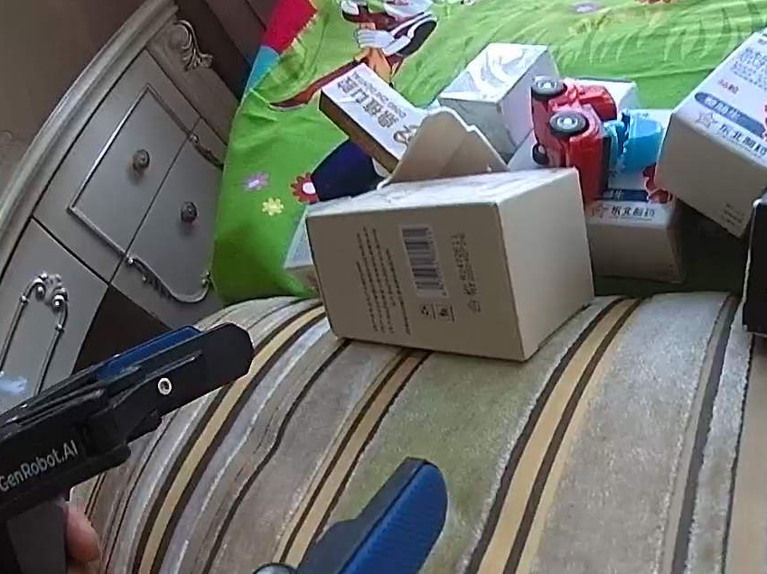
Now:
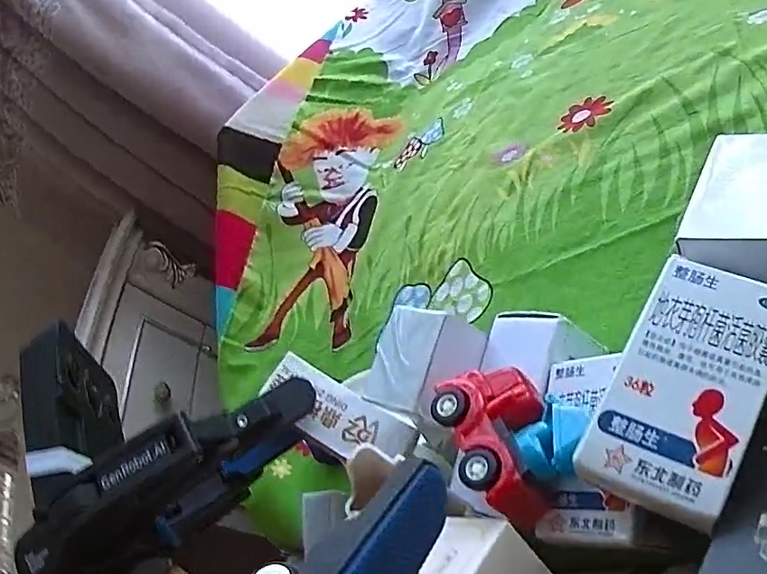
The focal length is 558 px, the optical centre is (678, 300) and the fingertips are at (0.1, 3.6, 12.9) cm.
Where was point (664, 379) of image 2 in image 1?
[746, 87]
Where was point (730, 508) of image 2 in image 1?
out of view
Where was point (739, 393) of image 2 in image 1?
out of view
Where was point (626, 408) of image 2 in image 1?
[717, 94]
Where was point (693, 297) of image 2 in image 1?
out of view
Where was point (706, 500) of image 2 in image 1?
out of view
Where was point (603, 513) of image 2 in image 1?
[646, 204]
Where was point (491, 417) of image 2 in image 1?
[582, 103]
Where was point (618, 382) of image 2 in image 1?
[713, 81]
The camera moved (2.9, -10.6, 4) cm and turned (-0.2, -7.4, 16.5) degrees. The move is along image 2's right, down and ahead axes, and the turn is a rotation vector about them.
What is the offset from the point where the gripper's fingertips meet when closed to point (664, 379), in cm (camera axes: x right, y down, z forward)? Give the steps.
In image 1: (746, 87)
Lens distortion: small
Corrected for the turn = (746, 87) rotated by (0.2, 7.4, -16.5) degrees = (754, 60)
Parallax in y = 60 − 379 = -319 px
Pixels from centre = 60 − 300 = -240 px
Depth = (focal length × move down − pixels from centre × move ahead) ÷ parallax = (558 × (-10.6) − (-240) × 4) ÷ (-319) = (-5914.8 − (-960)) ÷ (-319) = -4954.8 ÷ (-319) = 15.5 cm
Right of the camera = (x − centre x) × depth ÷ focal length = (664 − 678) × 15.5 ÷ 558 = -0.4 cm
Down from the camera = (y − centre y) × depth ÷ focal length = (379 − 300) × 15.5 ÷ 558 = 2.2 cm
Offset = (right, down, depth) − fingertips = (-0.4, 2.2, 15.5) − (0.1, 3.6, 12.9) = (-0.5, -1.4, 2.6) cm
Between the fingers? no
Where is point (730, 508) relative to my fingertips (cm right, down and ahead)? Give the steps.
In image 1: out of view, so can't triangulate
Depth by eye ≈ 13.4 cm
Right of the camera ≈ 1.3 cm
Down from the camera ≈ 5.3 cm
Offset = (right, down, depth) − fingertips = (1.3, 5.3, 13.4) − (0.1, 3.6, 12.9) = (1.2, 1.7, 0.5) cm
Between the fingers? maybe
